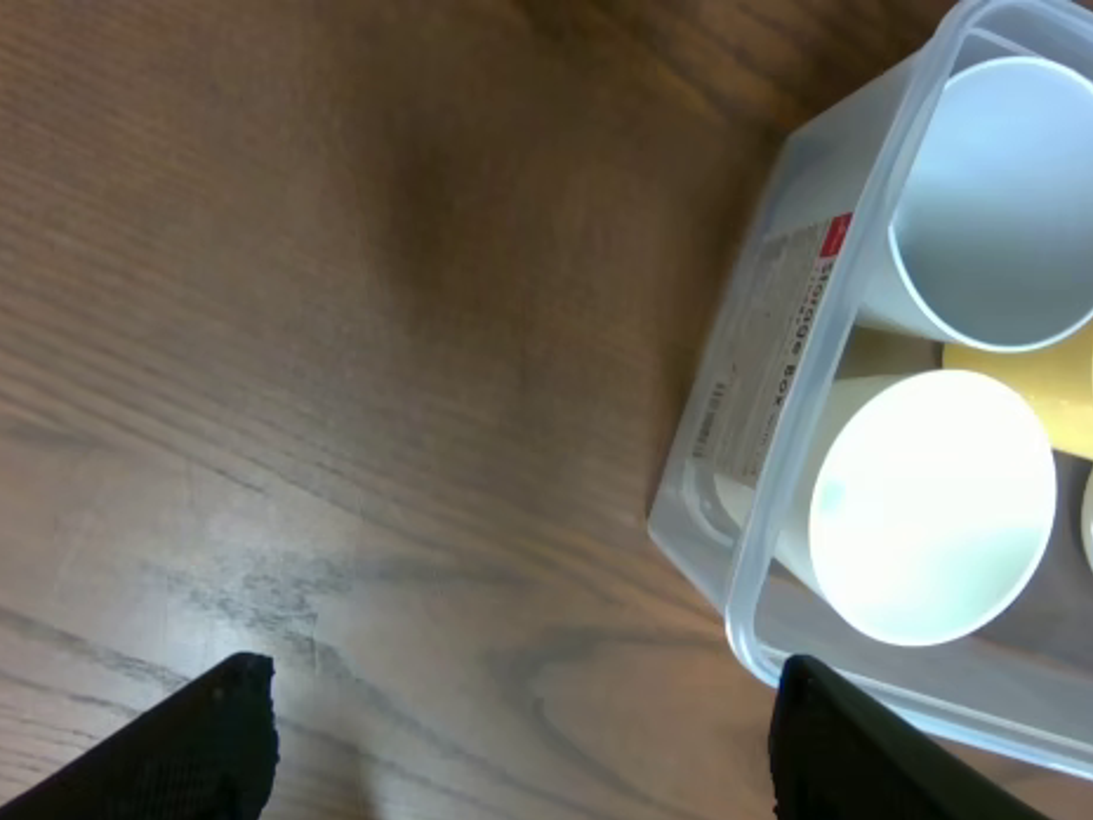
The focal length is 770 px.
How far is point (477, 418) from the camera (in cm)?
27.2
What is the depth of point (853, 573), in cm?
21.1
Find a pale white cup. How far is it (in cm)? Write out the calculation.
Location: (922, 507)
Edges: (876, 639), (972, 373)
Apparent size = √((972 - 876)² + (639 - 373)²) = 283 px
True size ≈ 7.7 cm
Distance = focal length · true size / apparent size = 770 · 7.7 / 283 = 21.0 cm
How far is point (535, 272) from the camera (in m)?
0.270
